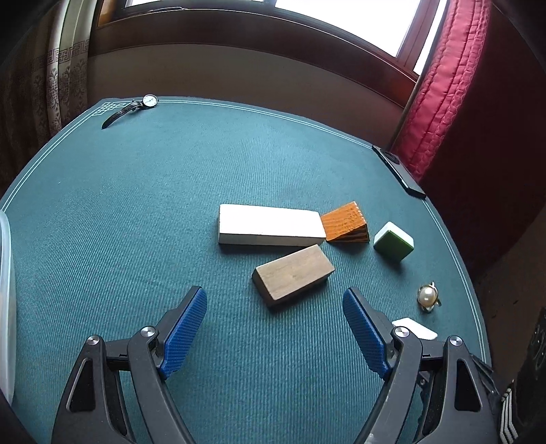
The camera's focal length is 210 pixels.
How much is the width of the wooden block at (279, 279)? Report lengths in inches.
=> 1.1 inches
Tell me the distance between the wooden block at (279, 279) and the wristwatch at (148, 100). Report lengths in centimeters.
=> 39.1 centimeters
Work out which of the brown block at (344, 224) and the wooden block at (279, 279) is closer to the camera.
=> The wooden block
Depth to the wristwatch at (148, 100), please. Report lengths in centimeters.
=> 28.5 centimeters
